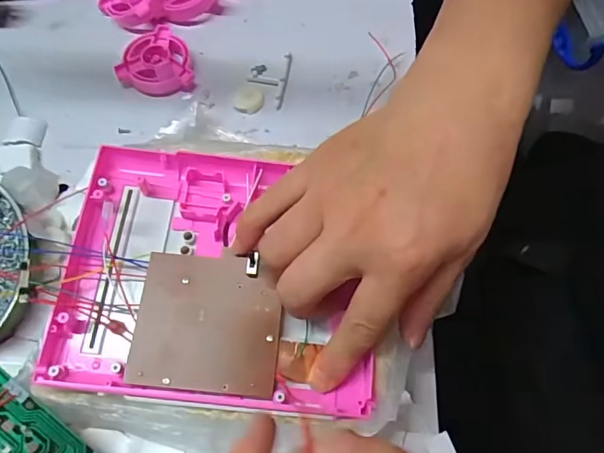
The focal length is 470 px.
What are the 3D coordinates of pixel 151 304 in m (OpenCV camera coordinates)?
(-0.079, 0.041, 0.246)

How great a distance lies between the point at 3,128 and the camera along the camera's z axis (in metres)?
0.325

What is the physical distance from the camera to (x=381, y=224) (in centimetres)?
19.8

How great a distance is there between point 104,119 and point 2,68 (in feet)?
0.295

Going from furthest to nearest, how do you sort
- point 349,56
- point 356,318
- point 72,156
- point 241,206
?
point 349,56 → point 72,156 → point 241,206 → point 356,318

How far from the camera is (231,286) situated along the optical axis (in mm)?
250

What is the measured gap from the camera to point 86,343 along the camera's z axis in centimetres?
24.0

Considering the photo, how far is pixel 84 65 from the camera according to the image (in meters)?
0.355

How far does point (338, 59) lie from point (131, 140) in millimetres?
168

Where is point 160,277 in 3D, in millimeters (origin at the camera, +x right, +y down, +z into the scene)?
(-75, 27, 250)

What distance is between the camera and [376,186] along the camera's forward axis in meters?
0.203

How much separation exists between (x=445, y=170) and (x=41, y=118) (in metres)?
0.285

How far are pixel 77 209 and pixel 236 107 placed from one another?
131 millimetres

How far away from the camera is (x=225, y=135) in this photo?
0.334 metres

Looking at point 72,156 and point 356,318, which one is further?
point 72,156

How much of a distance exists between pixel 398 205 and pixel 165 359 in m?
0.139

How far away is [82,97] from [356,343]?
10.58 inches

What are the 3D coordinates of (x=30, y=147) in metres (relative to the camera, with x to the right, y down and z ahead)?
(-0.186, -0.054, 0.322)

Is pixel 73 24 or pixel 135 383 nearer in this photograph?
pixel 135 383

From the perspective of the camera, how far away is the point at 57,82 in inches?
13.69

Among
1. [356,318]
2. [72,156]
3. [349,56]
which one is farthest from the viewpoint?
[349,56]

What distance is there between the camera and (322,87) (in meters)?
0.356
